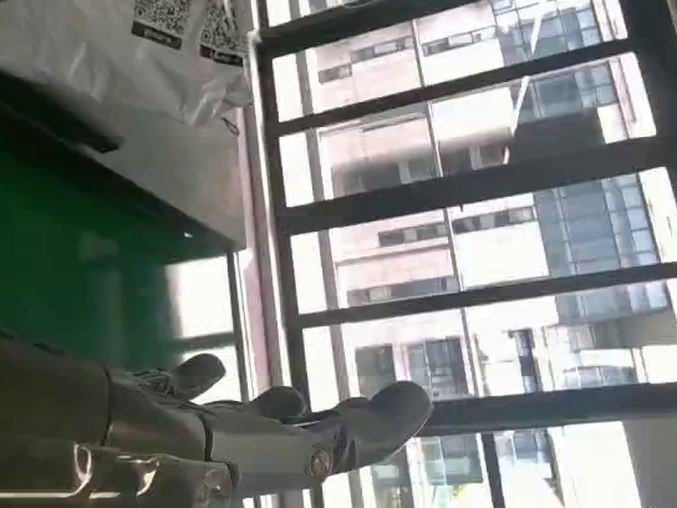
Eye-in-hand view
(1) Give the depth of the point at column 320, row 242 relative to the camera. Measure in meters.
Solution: Depth: 3.2 m.
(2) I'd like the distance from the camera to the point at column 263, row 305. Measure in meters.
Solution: 2.9 m, roughly.
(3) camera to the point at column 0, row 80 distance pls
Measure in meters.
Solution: I'd estimate 0.4 m.
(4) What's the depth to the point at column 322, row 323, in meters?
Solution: Roughly 3.1 m from the viewpoint.
